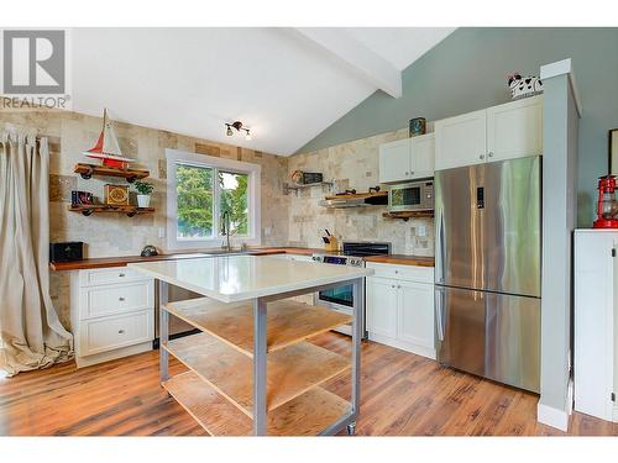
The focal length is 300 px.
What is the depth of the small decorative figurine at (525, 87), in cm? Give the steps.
Edge pixels: (507, 85), (542, 85)
Real size ≈ 26.9 cm
Apparent size = 542 - 507 = 35 px
Distance = focal length × real size / apparent size = 300 × 26.9 / 35 = 230.6 cm
